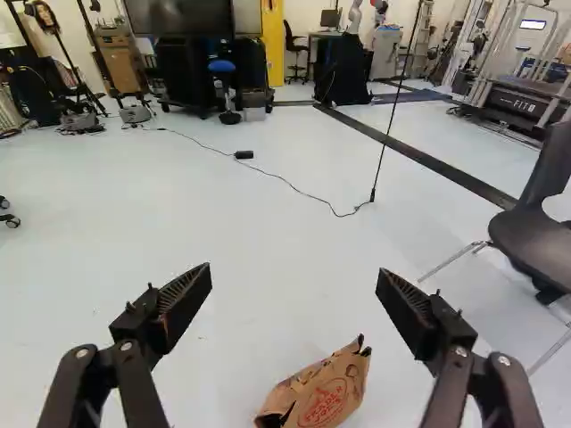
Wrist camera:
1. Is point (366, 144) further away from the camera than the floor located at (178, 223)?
Yes.
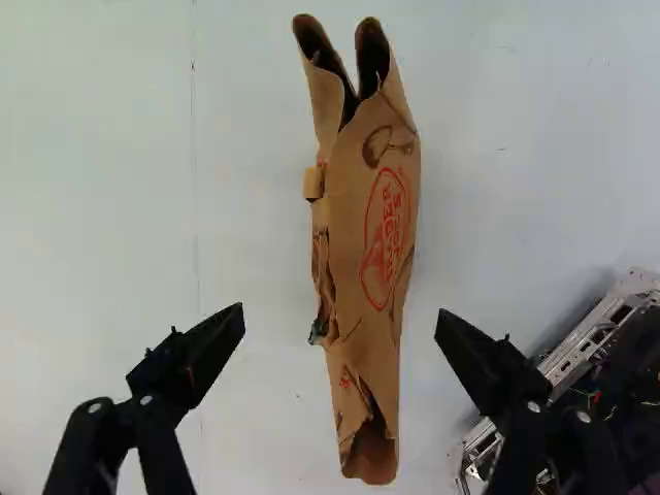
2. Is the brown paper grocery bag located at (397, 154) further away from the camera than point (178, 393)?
Yes.
